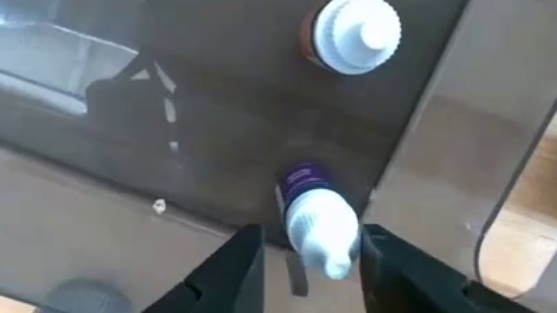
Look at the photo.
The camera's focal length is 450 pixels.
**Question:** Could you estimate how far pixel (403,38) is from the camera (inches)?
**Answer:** Estimated at 5.4 in.

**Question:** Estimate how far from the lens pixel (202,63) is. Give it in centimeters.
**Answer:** Maybe 13.5 cm.

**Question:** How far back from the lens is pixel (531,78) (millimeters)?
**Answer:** Pixel (531,78) sits about 145 mm away.

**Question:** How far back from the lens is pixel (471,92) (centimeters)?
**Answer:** About 14.4 cm.

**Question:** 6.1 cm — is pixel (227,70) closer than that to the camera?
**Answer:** No.

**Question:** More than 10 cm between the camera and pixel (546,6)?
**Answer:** Yes.

